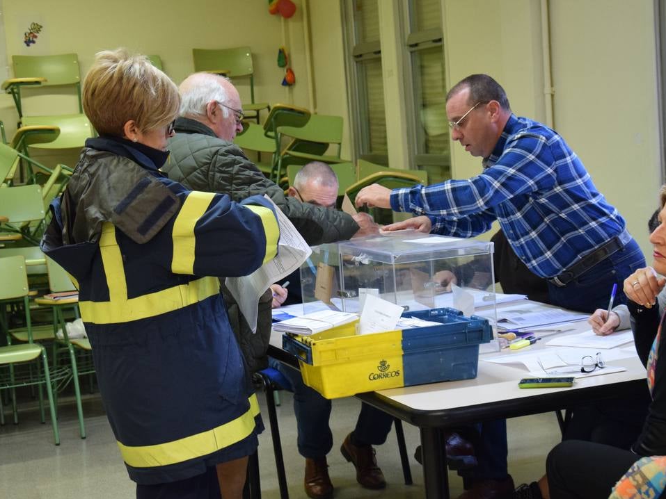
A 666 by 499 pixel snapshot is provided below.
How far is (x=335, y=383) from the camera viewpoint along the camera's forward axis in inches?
88.6

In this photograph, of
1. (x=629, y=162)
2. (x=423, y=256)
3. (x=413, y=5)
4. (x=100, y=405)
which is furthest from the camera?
(x=413, y=5)

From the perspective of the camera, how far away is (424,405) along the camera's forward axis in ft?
7.01

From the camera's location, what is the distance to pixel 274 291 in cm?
312

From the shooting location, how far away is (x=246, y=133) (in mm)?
7612

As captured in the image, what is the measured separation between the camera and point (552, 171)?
10.4 ft

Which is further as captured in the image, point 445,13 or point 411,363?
point 445,13

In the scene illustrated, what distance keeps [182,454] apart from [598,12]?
3.47 m

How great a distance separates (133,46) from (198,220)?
676 cm

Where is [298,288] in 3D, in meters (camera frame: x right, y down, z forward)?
(-0.14, 0.16, 4.00)

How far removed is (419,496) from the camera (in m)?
3.71

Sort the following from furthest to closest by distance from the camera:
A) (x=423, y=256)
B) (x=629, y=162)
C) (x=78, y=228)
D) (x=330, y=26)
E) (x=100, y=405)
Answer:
(x=330, y=26), (x=100, y=405), (x=629, y=162), (x=423, y=256), (x=78, y=228)

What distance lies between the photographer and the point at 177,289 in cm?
208

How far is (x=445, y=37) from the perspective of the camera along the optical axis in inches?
247

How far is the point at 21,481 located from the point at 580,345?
112 inches

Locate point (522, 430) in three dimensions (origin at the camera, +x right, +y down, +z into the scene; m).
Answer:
(0.90, 0.86, 4.48)

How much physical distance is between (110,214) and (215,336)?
1.21ft

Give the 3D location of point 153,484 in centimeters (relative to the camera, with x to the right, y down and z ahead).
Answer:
(-40, 53, 216)

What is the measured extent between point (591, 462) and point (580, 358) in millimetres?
449

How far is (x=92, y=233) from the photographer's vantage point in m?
2.03

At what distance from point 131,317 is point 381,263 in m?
0.94

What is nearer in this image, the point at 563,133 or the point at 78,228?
the point at 78,228

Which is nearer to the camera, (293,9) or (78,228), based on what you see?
(78,228)
